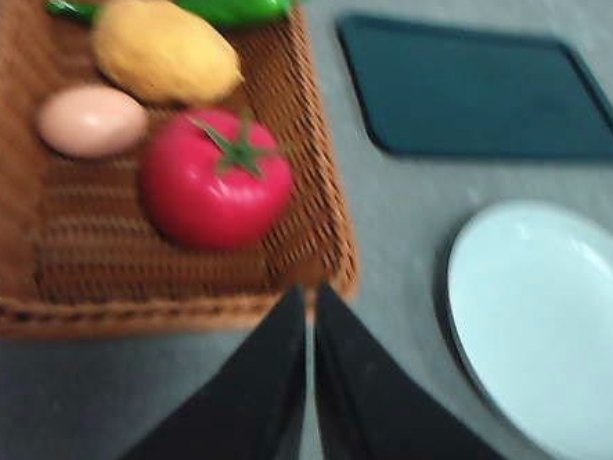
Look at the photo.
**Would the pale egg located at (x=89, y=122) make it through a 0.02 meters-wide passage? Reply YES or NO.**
NO

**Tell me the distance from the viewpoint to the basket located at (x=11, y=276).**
0.313 meters

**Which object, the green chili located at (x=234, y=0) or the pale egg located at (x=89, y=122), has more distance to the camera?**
The green chili

